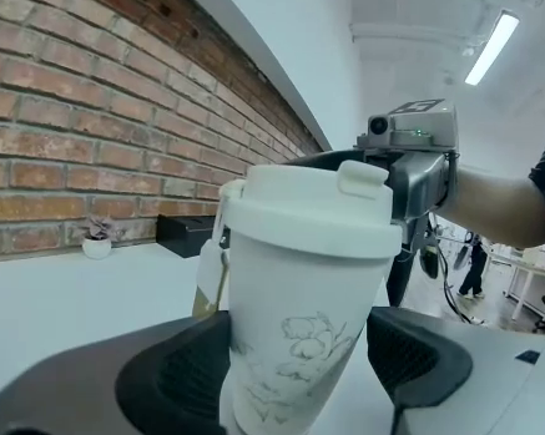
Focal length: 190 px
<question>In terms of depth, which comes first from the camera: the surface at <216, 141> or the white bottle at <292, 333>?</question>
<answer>That's the white bottle at <292, 333>.</answer>
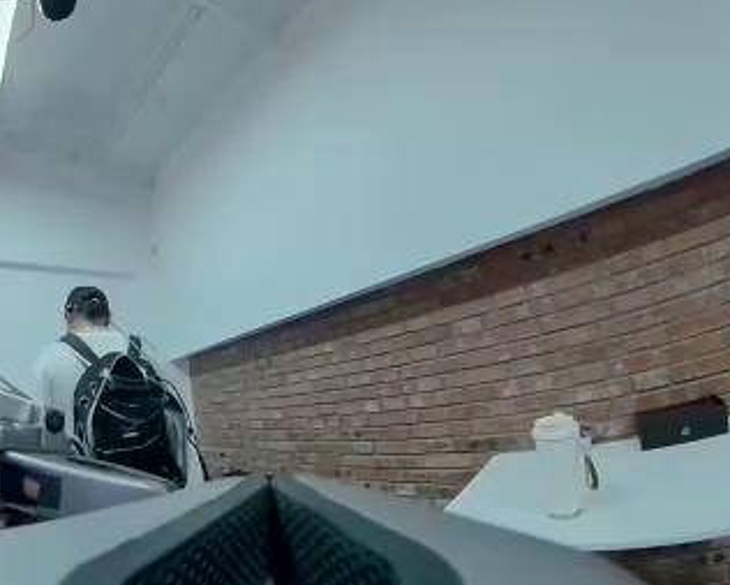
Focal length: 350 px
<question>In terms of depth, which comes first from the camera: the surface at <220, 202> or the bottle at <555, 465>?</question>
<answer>That's the bottle at <555, 465>.</answer>
